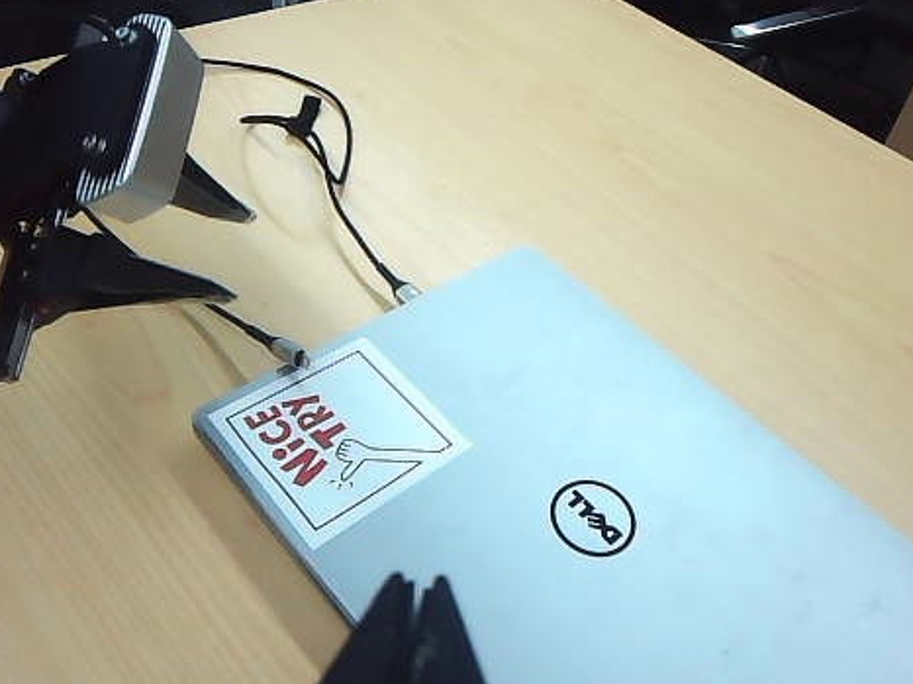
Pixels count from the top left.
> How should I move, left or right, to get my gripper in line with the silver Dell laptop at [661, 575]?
Right
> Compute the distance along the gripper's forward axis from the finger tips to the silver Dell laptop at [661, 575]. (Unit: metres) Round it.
0.21 m
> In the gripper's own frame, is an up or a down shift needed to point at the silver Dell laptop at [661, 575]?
Down
